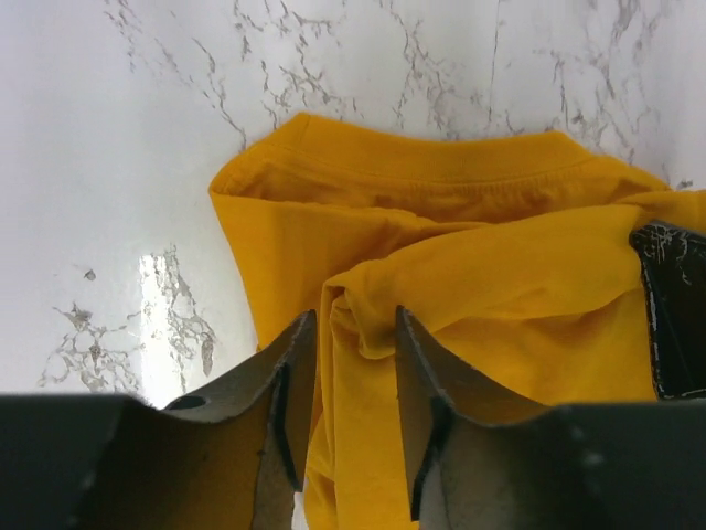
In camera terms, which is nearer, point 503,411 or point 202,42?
point 503,411

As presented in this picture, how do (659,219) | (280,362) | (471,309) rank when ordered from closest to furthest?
(280,362)
(471,309)
(659,219)

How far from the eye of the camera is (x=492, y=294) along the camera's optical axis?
0.529ft

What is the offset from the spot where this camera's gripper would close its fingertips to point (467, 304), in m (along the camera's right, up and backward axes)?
(0.041, 0.005, -0.010)

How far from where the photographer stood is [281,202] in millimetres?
182

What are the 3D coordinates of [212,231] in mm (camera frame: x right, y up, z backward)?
(-66, 16, -195)

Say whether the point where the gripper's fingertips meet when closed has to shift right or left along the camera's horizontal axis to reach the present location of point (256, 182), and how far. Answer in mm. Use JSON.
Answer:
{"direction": "left", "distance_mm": 43}

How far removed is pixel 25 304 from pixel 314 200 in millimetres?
132

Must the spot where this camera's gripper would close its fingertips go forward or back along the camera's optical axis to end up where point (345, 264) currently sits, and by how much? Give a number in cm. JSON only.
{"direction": "forward", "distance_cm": 3.6}

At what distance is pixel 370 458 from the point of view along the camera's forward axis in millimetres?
169

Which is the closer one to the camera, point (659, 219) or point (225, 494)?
point (225, 494)

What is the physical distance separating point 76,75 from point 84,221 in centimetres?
5.9

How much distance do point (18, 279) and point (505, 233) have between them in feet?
0.667

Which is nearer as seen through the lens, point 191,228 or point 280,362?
point 280,362

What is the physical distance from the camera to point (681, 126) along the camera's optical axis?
0.238m

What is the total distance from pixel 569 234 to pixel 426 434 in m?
0.116

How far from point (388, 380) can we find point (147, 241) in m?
0.121

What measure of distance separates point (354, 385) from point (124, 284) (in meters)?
0.113

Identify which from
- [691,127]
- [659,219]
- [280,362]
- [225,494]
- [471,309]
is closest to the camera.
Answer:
[225,494]

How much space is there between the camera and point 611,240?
0.177 meters

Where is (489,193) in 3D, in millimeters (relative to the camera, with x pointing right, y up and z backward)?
(62, 35, -207)

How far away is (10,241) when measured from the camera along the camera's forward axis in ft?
0.585

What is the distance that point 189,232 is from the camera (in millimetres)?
193

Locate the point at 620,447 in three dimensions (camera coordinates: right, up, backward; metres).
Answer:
(0.019, -0.013, -0.032)

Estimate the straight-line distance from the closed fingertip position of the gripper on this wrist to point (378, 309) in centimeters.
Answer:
0.9

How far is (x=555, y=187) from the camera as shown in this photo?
8.17 inches

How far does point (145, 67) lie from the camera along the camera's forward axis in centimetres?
17.9
